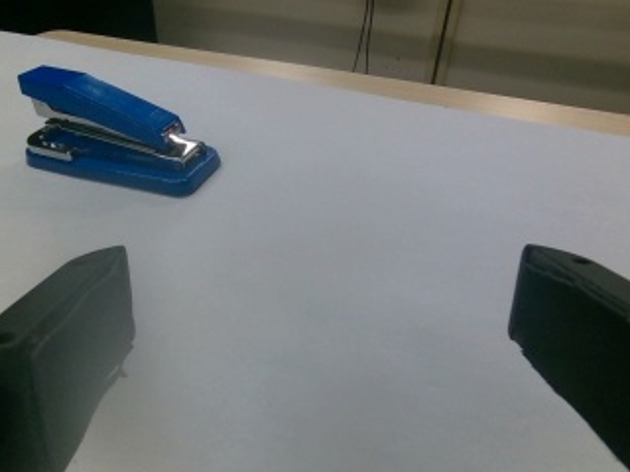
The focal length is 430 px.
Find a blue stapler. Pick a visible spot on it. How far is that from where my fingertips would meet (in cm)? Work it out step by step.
Where the fingertips would meet: pixel (316, 260), depth ≈ 11.2 cm
Blue stapler: pixel (107, 140), depth ≈ 27.5 cm
Ahead = object depth - fingertip depth = 27.5 - 11.2 = 16.3 cm
Right of the fingertips ≈ -12.2 cm
Down from the fingertips ≈ -6.8 cm
Distance = √(ahead² + right² + down²) = √(16.3² + (-12.2)² + (-6.8)²) = 21.5 cm
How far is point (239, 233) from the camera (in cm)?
23.7
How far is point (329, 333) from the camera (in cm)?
18.5
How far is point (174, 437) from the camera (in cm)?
15.3
